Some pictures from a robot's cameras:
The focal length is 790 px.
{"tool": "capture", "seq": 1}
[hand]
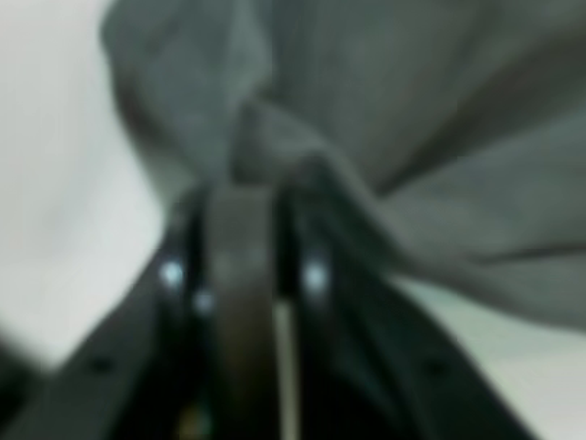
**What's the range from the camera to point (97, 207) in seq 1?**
I'd say 17.4 cm.

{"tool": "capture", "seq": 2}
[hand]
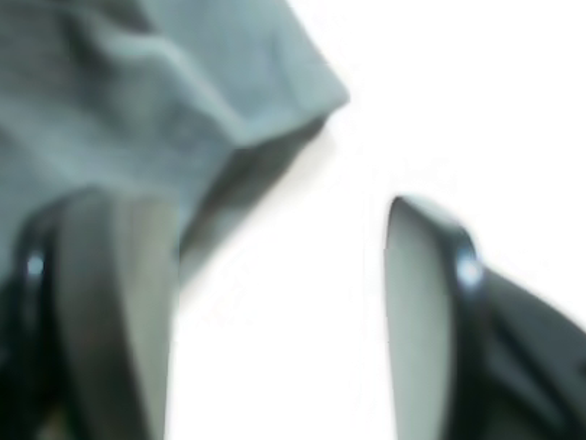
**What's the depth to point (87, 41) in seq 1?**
It's 17.6 cm away.

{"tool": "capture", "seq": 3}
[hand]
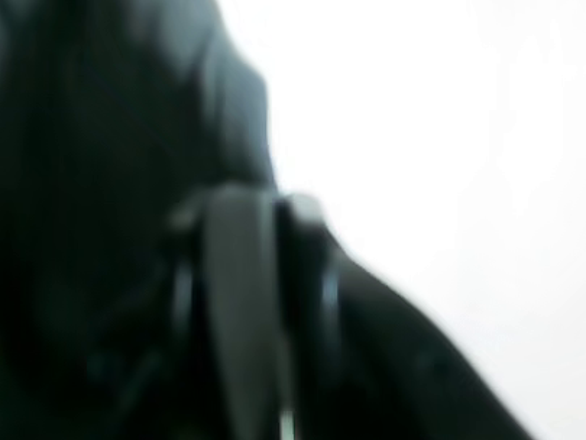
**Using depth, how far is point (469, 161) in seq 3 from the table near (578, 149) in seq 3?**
Approximately 5.3 cm.

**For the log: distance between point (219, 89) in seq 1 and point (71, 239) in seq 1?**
About 4.9 cm apart.

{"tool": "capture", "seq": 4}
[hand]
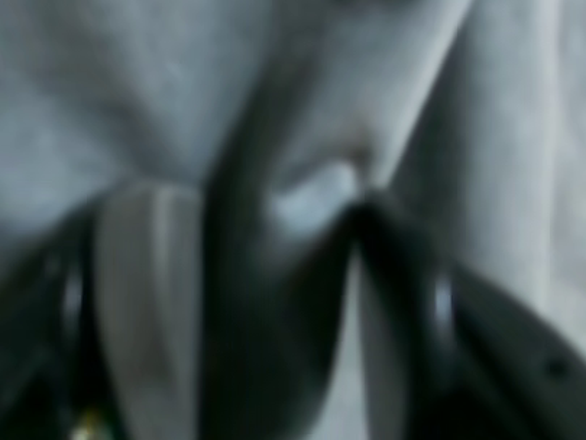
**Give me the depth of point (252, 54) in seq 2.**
Depth: 22.3 cm.

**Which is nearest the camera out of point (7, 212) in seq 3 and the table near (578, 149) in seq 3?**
Point (7, 212) in seq 3, by the look of it.

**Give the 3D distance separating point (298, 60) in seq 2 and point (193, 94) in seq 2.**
About 3.5 cm.

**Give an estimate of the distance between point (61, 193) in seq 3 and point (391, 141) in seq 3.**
Estimated: 12.2 cm.

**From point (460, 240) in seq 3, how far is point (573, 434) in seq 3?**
Straight line: 9.1 cm.

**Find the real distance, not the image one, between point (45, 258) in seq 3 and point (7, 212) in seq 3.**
Close to 1.6 cm.

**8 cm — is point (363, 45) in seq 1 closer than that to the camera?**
No.

